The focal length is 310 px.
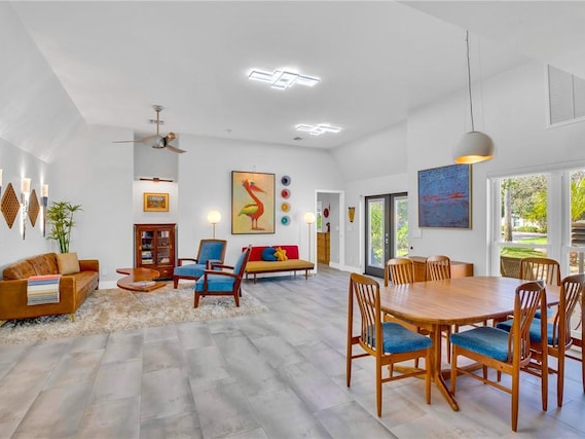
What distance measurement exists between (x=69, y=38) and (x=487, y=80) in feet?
16.3

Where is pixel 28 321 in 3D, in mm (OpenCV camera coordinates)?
(-3517, 1354, 3972)

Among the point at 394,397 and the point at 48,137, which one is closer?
the point at 394,397

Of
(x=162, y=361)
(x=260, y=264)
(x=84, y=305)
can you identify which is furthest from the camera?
(x=260, y=264)

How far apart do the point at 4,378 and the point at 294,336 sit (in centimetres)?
278

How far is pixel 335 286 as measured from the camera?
6596 mm

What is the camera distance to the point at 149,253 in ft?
22.2

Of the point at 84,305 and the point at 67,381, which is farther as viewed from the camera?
the point at 84,305

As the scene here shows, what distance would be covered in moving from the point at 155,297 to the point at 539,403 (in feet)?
17.2

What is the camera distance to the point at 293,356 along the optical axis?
125 inches

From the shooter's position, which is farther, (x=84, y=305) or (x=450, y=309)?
(x=84, y=305)

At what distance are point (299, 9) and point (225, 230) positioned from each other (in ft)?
17.1

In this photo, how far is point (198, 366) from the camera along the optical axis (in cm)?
293

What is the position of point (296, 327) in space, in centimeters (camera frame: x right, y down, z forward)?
(5, 141, 404)

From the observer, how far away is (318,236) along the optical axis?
1004 cm

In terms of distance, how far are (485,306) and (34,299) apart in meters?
4.88

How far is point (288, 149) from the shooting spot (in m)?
7.95

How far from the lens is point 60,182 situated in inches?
229

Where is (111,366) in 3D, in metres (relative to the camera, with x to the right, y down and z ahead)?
(-1.74, 1.41, 2.89)

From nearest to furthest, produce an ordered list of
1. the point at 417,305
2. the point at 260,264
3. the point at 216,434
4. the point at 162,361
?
the point at 216,434 < the point at 417,305 < the point at 162,361 < the point at 260,264

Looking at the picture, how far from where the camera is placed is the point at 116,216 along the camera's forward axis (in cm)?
618

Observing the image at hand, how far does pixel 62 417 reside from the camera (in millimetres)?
2114

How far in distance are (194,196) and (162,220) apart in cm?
110
